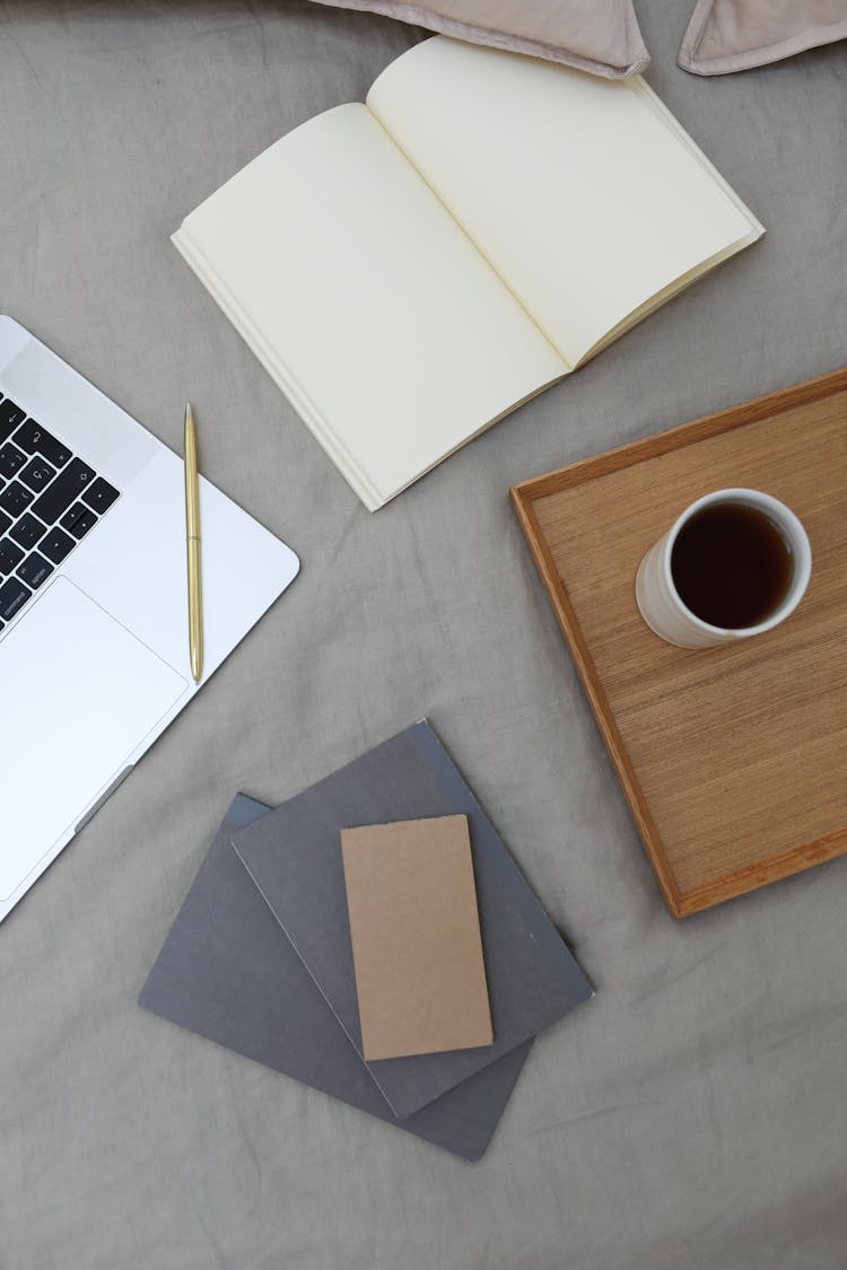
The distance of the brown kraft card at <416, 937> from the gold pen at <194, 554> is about 23 centimetres.
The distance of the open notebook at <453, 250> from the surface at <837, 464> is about 23 centimetres.
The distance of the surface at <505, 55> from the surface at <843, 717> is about 40 centimetres.
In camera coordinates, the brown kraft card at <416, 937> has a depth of 71 centimetres.
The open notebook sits 75 centimetres from the camera.
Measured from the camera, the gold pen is 73 centimetres away.
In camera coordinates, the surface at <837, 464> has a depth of 72 centimetres.
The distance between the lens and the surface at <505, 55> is 74 centimetres.
